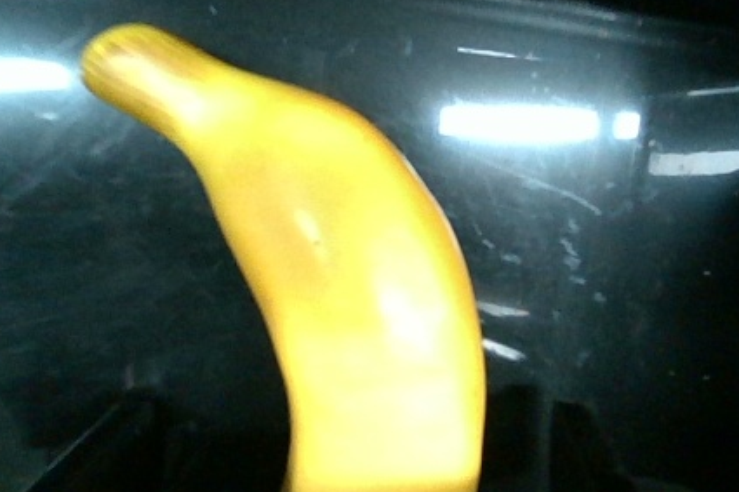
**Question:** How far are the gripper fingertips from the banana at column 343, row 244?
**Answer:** 7.4 centimeters

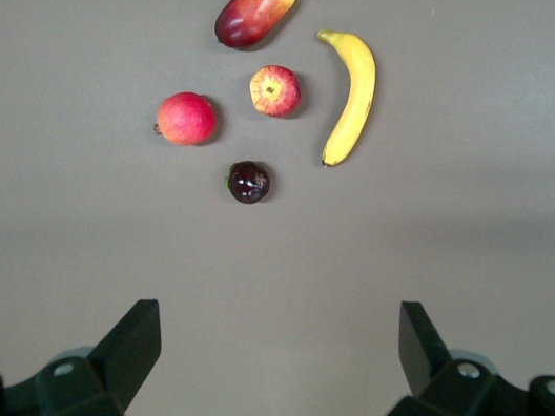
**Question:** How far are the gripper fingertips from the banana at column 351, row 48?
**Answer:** 45.0 centimeters

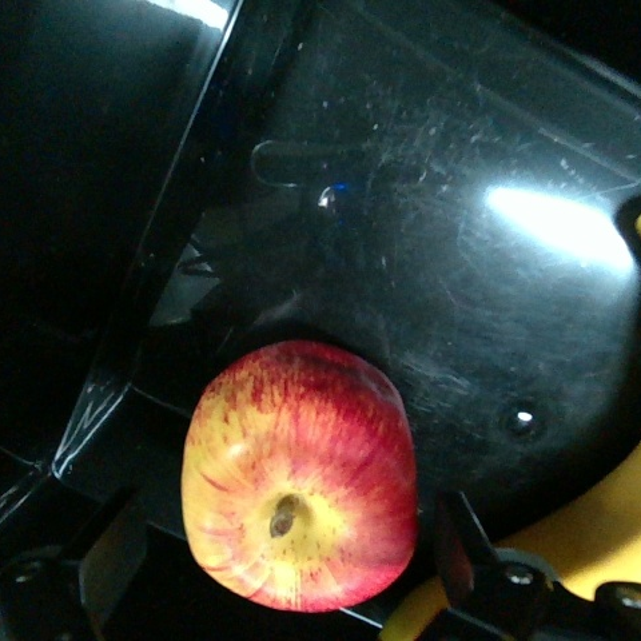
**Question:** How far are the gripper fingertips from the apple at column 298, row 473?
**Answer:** 4.9 centimeters

